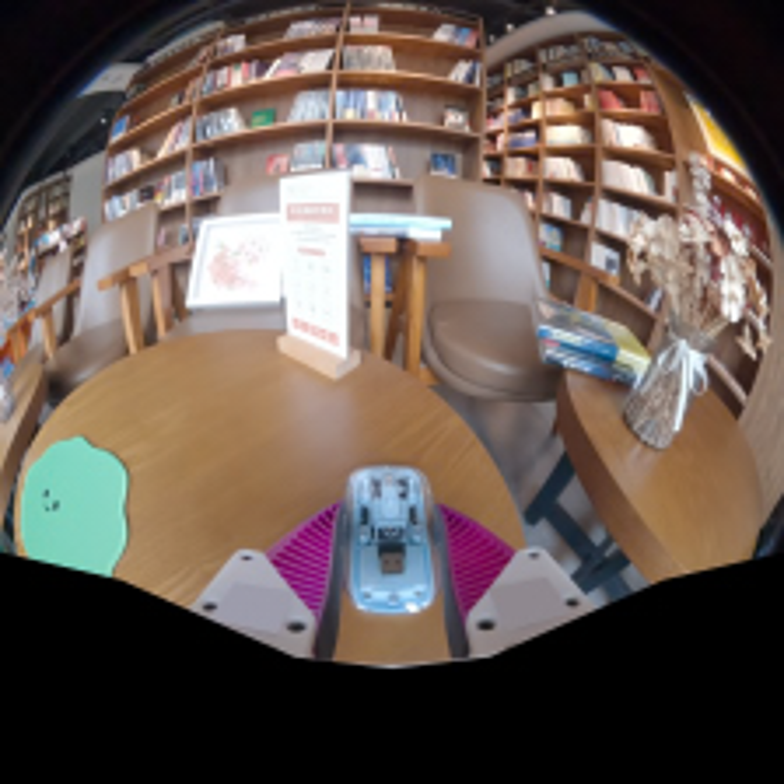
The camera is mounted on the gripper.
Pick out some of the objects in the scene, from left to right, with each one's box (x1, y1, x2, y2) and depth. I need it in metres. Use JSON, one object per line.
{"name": "white framed picture", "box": [186, 214, 284, 308], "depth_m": 0.748}
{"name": "white sign", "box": [280, 172, 350, 357], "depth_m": 0.261}
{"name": "stacked book", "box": [332, 144, 399, 178], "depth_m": 1.336}
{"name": "brown leather chair", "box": [413, 175, 560, 402], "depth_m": 0.772}
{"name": "stacked book", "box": [532, 298, 651, 385], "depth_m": 0.397}
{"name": "stacked book", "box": [542, 158, 584, 182], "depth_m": 1.665}

